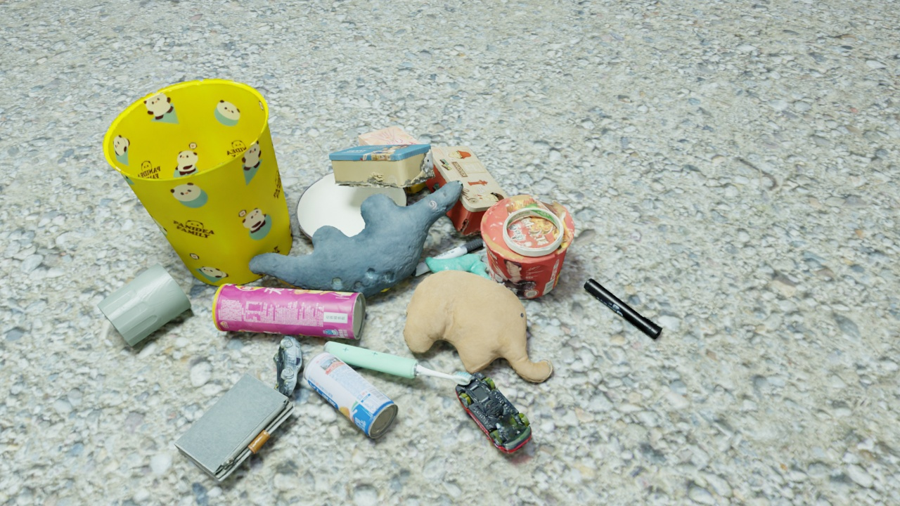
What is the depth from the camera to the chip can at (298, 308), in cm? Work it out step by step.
Edges: (212, 305), (365, 315)
Actual size across the line of sight: about 22.6 cm
Apparent size = sqrt((365 - 212)^2 + (315 - 305)^2) = 153 px
Focal length: about 650 px
Depth = focal length * actual size / apparent size = 650 * 22.6 / 153 = 96.0 cm
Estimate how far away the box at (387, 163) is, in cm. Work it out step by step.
Edges: (332, 168), (433, 165)
Actual size across the line of sight: about 16.5 cm
Apparent size = sqrt((433 - 332)^2 + (168 - 165)^2) = 101 px
Depth = focal length * actual size / apparent size = 650 * 16.5 / 101 = 106.2 cm
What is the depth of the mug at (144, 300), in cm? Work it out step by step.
Edges: (112, 324), (176, 281)
Actual size across the line of sight: about 11.7 cm
Apparent size = sqrt((176 - 112)^2 + (324 - 281)^2) = 77 px
Depth = focal length * actual size / apparent size = 650 * 11.7 / 77 = 98.8 cm
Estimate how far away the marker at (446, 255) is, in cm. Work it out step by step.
Edges: (415, 271), (482, 241)
Actual size across the line of sight: about 12.0 cm
Apparent size = sqrt((482 - 415)^2 + (271 - 241)^2) = 73 px
Depth = focal length * actual size / apparent size = 650 * 12.0 / 73 = 106.8 cm
